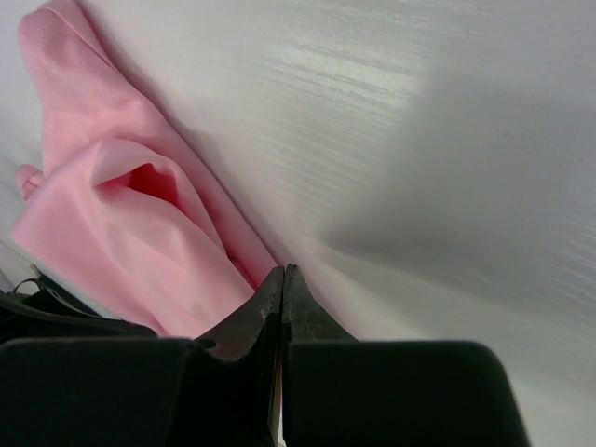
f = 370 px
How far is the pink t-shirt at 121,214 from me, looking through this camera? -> 14.7cm from the camera.
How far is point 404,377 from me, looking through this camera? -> 3.2cm from the camera.
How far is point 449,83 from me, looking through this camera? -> 9.1cm from the camera.
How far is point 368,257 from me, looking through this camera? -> 14.6cm from the camera.
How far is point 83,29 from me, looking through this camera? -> 14.2cm from the camera.
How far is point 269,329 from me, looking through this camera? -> 8.7cm from the camera.
